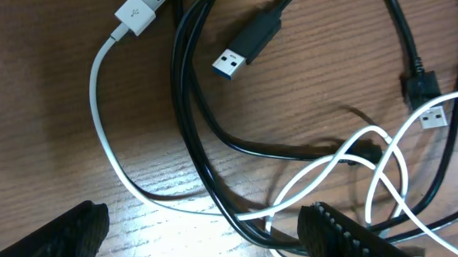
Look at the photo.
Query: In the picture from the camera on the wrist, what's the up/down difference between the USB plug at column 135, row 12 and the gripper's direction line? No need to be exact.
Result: 0.06 meters up
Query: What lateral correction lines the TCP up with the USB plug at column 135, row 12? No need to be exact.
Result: 0.03 meters to the left
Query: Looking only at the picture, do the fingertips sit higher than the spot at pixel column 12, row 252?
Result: Yes
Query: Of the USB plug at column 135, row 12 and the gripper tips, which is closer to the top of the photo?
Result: The USB plug at column 135, row 12
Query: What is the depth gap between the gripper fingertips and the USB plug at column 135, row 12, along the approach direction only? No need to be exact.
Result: Approx. 0.06 meters
